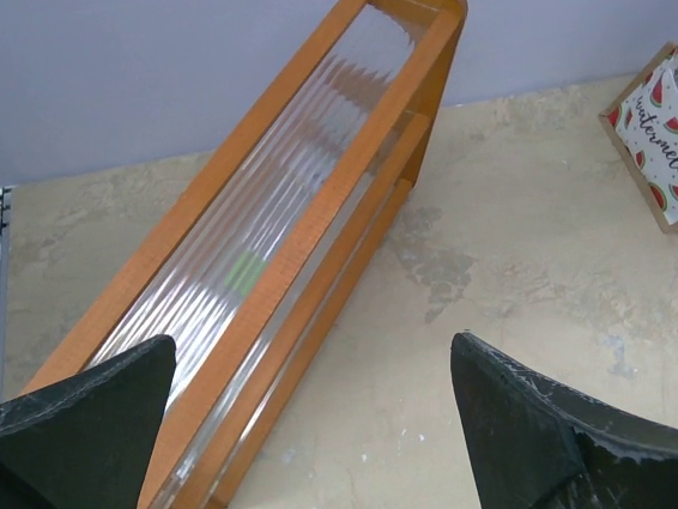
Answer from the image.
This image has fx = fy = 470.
> Along the viewing direction, how far away is the surface at (198, 1) in centimeters? Answer in a sentence.
The z-distance from the camera to the surface at (198, 1) is 51.1 cm.
> Please compare the surface at (369, 11) and the surface at (204, 483) and say which is nearer to the camera. Answer in a sentence.
Of the surface at (369, 11) and the surface at (204, 483), the shallower in depth is the surface at (204, 483).
> Checking: how far is the surface at (601, 213) from my camera right now in centimeters? Answer in a sentence.
In this image, the depth of the surface at (601, 213) is roughly 67.6 cm.
